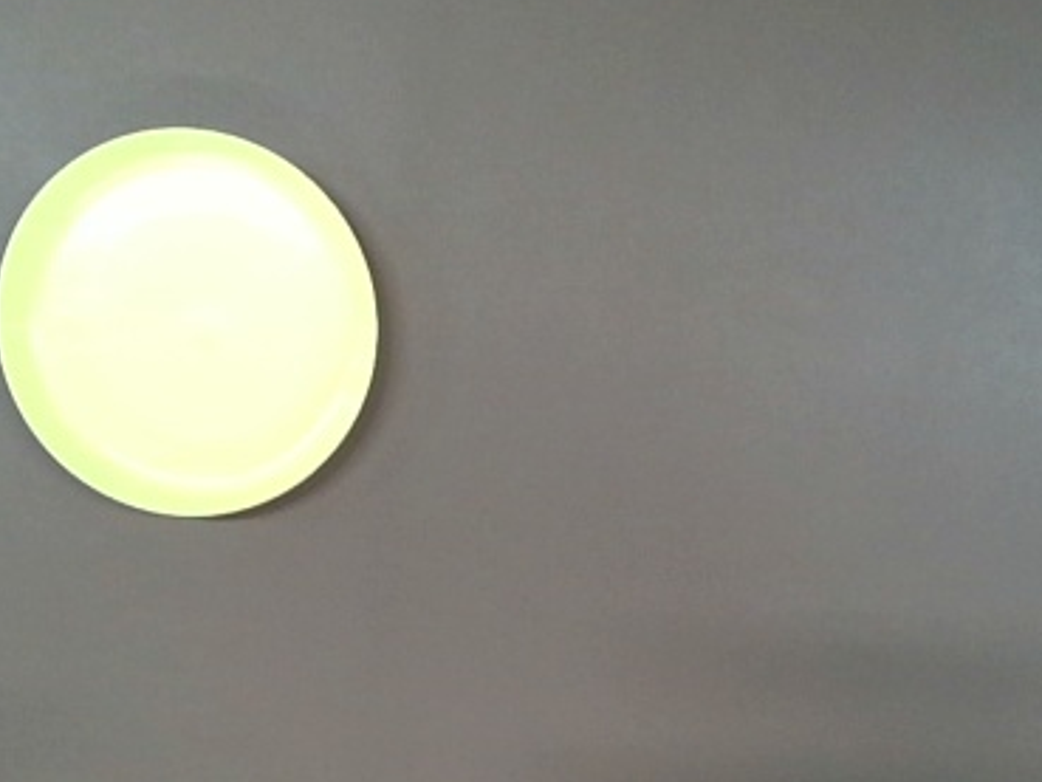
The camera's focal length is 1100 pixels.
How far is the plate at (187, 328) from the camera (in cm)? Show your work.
Actual size ≈ 18.5 cm
Opposite edges: (186, 128), (186, 515)
Size in the image = 515 - 128 = 387 px
Distance = focal length · actual size / size in the image = 1100 · 18.5 / 387 = 52.6 cm
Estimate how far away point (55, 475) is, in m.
0.552
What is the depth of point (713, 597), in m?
0.565
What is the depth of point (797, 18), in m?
0.521
